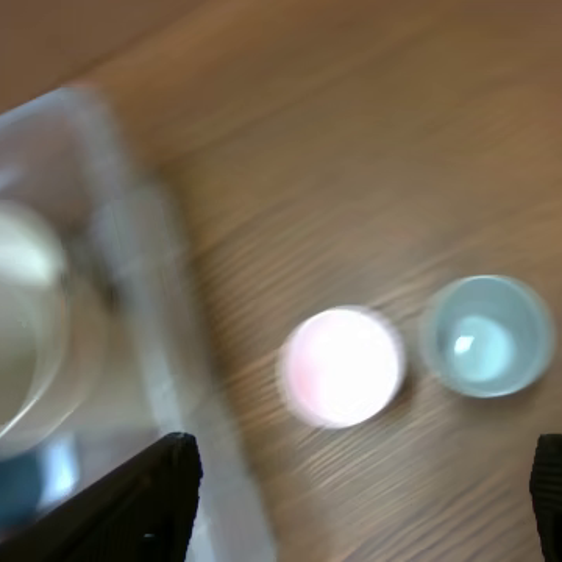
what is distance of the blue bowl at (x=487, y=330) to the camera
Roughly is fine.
16 in from the camera.
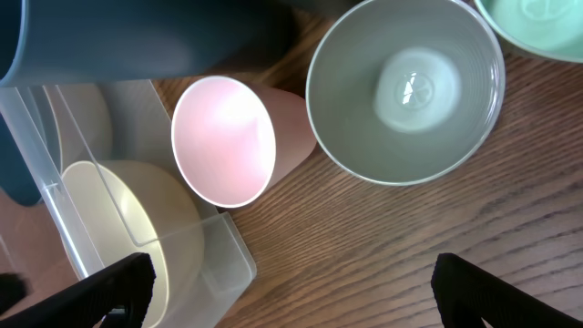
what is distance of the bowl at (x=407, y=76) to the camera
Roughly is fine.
7 in from the camera.
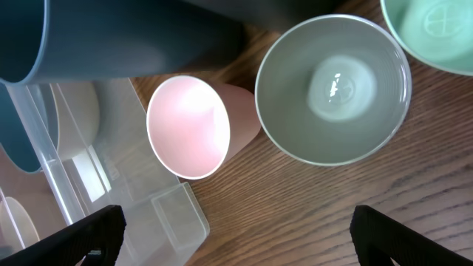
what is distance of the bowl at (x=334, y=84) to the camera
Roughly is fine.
8 in from the camera.
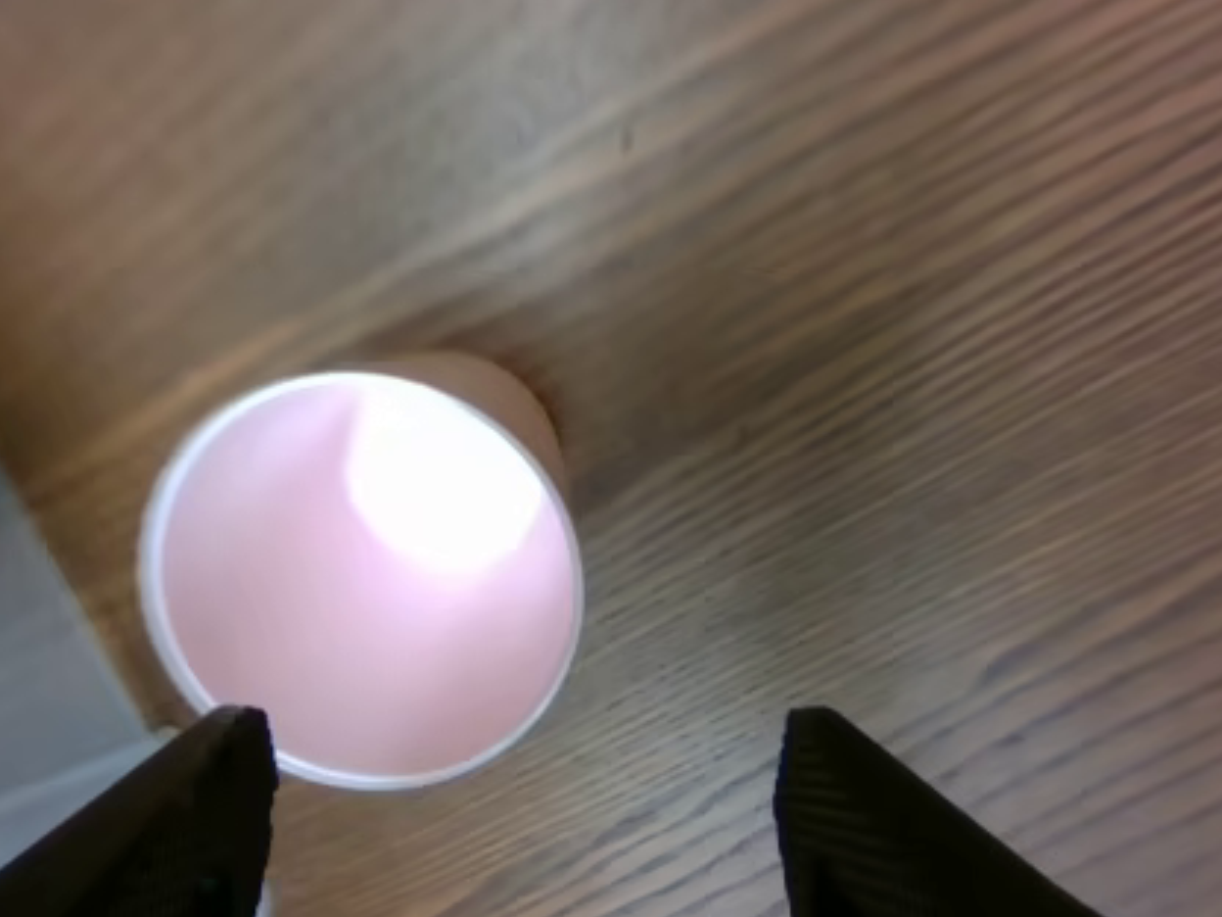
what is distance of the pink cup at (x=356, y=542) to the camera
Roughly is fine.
9 in from the camera.
